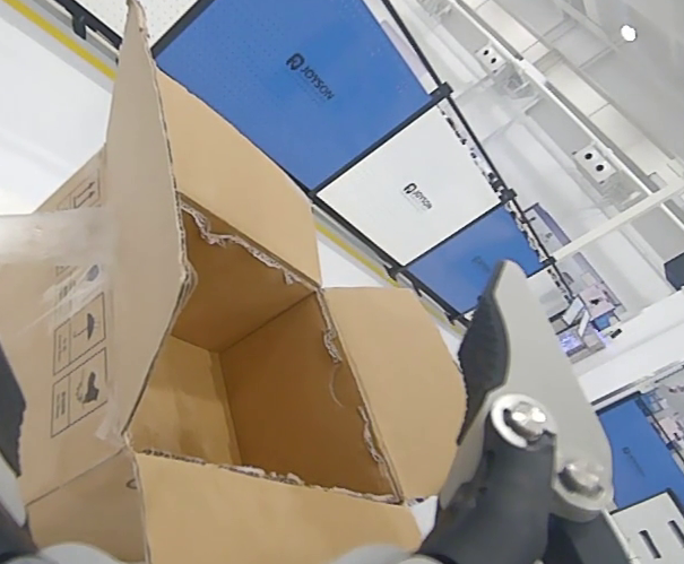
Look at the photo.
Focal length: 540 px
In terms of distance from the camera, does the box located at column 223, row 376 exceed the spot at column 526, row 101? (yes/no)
No.
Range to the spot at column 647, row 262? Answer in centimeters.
The camera is 655.3 cm from the spot at column 647, row 262.
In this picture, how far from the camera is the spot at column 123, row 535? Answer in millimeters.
The depth is 241 mm.
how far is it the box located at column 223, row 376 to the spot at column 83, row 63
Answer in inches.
~78.5 in
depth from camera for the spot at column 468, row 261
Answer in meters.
4.634 m or so.
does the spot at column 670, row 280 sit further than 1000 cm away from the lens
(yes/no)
No.
